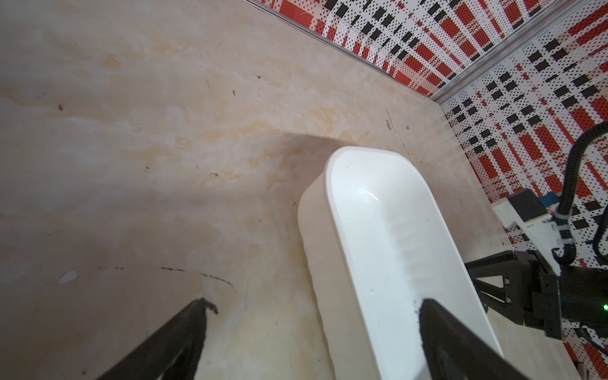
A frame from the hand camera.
Q: From this vantage point, how far off is the surface at (460, 105)? Tell me briefly.
A: Depth: 69.7 cm.
Q: Could you estimate how far the surface at (303, 34) is from the camera? Tell me briefly.
A: 40.9 cm or so.
Q: the surface at (275, 88) further than 13 cm from cam
(Y/N)
A: Y.
Q: From the camera's point of view, is the surface at (390, 75) or the surface at (59, 161) farther away? Tell me briefly.
A: The surface at (390, 75) is the farther one.
Q: Tell me which of the surface at (69, 143) and the surface at (503, 25) sits nearer to the lens. Tell me briefly.
A: Pretty sure it's the surface at (69, 143).
